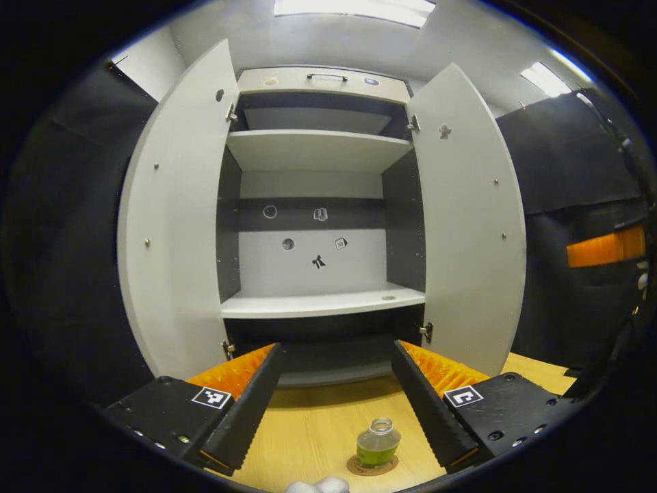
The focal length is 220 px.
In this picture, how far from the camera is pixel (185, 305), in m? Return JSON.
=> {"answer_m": 0.25}
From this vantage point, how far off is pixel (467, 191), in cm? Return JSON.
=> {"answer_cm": 33}
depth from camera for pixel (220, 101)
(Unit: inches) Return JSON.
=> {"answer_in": 12}
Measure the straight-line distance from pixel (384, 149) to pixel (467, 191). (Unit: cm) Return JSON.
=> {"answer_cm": 30}
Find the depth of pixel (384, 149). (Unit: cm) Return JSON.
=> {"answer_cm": 53}
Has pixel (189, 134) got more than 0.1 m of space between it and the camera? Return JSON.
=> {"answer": true}
